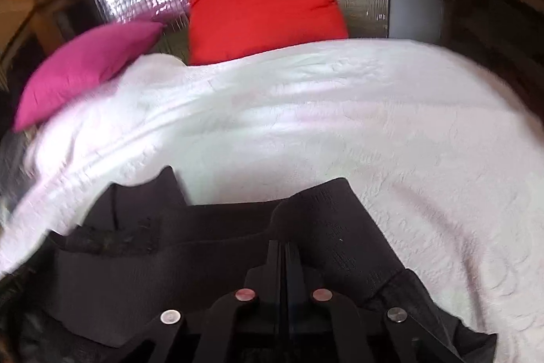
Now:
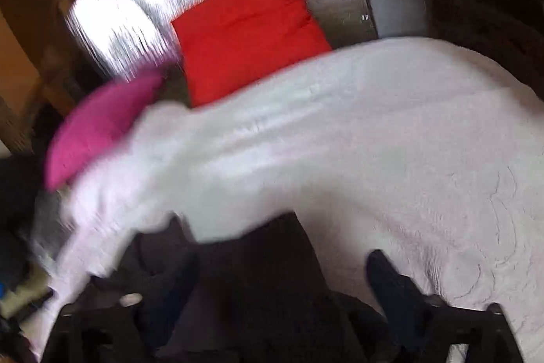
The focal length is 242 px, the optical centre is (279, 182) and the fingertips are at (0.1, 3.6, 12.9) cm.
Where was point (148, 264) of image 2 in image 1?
[123, 225]
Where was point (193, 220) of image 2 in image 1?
[188, 178]
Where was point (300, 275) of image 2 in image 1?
[365, 249]
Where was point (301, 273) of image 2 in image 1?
[365, 248]
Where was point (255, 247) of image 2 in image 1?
[299, 211]
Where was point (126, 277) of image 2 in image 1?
[95, 240]
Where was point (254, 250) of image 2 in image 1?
[299, 214]
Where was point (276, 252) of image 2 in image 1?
[330, 221]
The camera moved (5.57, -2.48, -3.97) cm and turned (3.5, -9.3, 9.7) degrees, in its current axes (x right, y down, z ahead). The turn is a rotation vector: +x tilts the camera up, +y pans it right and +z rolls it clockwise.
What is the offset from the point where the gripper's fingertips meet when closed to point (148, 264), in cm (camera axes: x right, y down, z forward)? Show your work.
Same point in image 1: (123, 225)
Lens distortion: too large to triangulate
Depth by eye ~ 24.7 cm
Right of the camera ~ -15.7 cm
Down from the camera ~ 9.8 cm
Offset = (right, down, depth) - fingertips = (-15.7, 9.8, 24.7) - (0.1, 3.6, 12.9) = (-15.8, 6.2, 11.8) cm
Between the fingers? no
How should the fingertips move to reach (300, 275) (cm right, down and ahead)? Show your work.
Same point in image 1: (365, 249)
Lens distortion: small
Without the rotation = (365, 249) rotated by (-3.5, 9.3, -9.7) degrees = (427, 251)
Disparity in x = 427 - 300 = 127 px
Pixels from centre = 427 - 279 = 148 px
Depth = (focal length * move right - pixels from centre * move ahead) / disparity = (242 * 5.57 - 148 * (-3.97)) / 127 = (1347.94 - (-587.56)) / 127 = 1935.5 / 127 = 15.2 cm
Right of the camera ~ 1.5 cm
Down from the camera ~ 6.2 cm
Offset = (right, down, depth) - fingertips = (1.5, 6.2, 15.2) - (0.1, 3.6, 12.9) = (1.4, 2.6, 2.3) cm
Between the fingers? no
